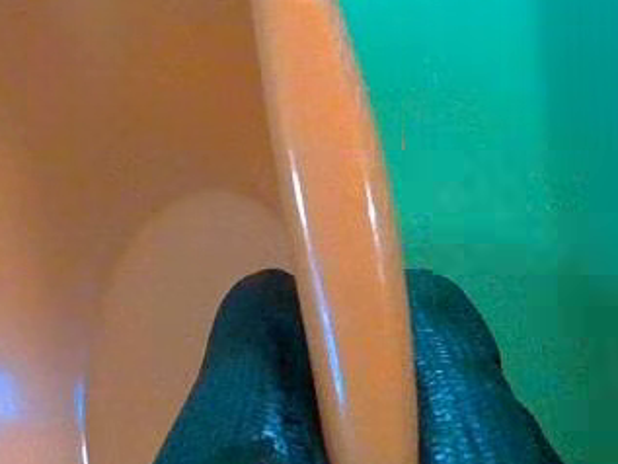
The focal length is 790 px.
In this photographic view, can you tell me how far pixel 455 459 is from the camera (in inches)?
2.43

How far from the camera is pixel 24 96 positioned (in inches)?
7.12

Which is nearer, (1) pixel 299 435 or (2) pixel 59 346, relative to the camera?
(1) pixel 299 435

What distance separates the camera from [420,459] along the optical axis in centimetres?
6.3

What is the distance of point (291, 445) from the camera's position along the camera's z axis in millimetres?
62

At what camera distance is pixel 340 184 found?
0.219 feet

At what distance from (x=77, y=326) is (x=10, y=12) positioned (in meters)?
0.08

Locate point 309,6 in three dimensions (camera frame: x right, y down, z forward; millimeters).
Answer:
(0, -20, 71)

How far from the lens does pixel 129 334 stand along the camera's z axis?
0.18 meters

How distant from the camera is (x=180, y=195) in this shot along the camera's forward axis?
0.17 m

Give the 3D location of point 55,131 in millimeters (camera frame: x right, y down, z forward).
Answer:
(-59, -23, 181)

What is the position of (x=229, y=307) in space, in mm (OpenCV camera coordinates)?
(-8, 8, 82)

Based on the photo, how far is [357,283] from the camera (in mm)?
65

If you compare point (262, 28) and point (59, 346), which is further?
point (59, 346)

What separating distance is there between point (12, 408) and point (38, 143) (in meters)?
0.07

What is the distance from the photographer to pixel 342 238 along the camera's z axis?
0.07 m

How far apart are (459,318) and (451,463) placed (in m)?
0.02

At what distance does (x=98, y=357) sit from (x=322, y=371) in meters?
0.14

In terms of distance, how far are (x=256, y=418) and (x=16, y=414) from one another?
0.532ft
